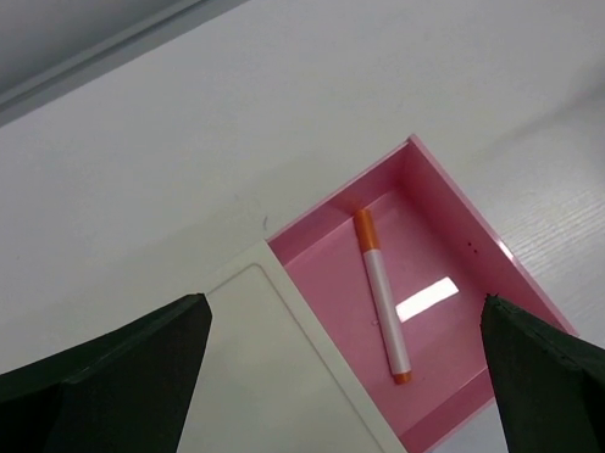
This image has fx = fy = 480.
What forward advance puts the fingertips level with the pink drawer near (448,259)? 0.128 m more.
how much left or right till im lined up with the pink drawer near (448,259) That's 0.069 m right.
